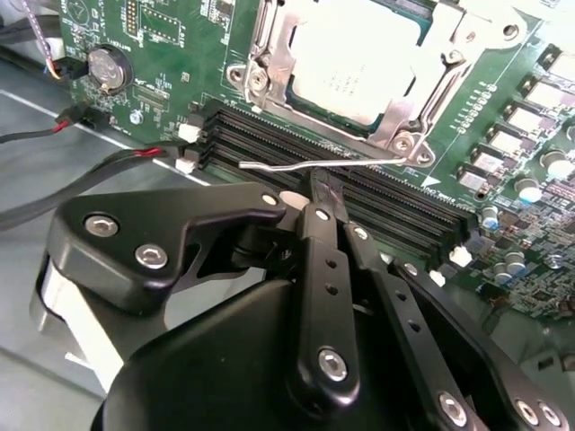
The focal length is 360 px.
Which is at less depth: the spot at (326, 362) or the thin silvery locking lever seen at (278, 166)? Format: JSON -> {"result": "spot at (326, 362)"}
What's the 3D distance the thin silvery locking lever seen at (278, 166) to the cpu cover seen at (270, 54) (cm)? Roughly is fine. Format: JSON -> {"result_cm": 6}
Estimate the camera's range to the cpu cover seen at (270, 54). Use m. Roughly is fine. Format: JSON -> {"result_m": 0.15}
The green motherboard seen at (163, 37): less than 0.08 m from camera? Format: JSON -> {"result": false}
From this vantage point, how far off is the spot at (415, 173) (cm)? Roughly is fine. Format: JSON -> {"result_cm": 17}
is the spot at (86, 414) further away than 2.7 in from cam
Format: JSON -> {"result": true}
